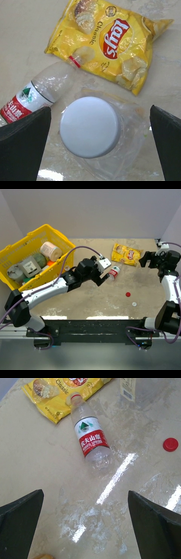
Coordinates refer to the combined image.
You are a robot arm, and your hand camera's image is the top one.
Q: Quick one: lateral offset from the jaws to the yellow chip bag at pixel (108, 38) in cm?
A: 1.6 right
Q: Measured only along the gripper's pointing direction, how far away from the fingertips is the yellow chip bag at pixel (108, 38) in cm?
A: 21.8
